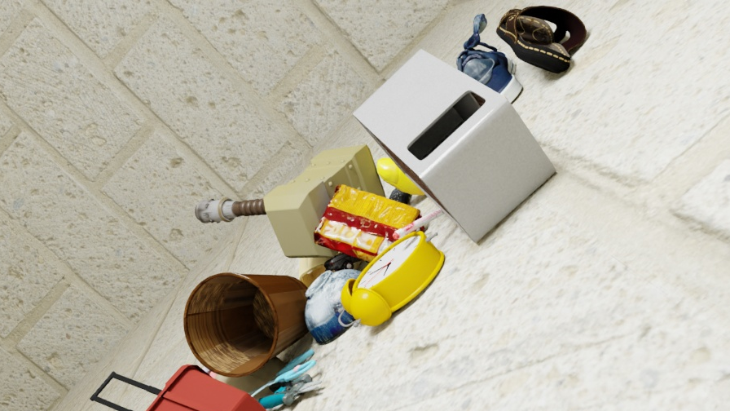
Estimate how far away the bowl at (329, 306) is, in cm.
99.7
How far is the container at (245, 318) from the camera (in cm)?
101.0
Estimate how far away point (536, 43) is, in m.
1.093
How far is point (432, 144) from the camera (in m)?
1.040
